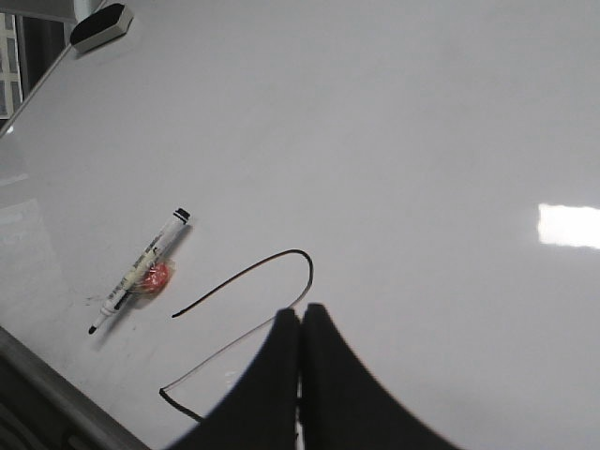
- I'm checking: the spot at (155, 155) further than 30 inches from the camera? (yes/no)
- No.
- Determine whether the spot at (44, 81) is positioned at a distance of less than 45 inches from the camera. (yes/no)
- Yes.
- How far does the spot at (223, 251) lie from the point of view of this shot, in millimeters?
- 412 millimeters.
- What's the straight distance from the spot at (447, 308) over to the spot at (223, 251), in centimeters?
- 20.4 centimeters.
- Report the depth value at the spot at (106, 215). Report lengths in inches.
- 20.9 inches.
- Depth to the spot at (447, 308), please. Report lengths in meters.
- 0.292 meters.
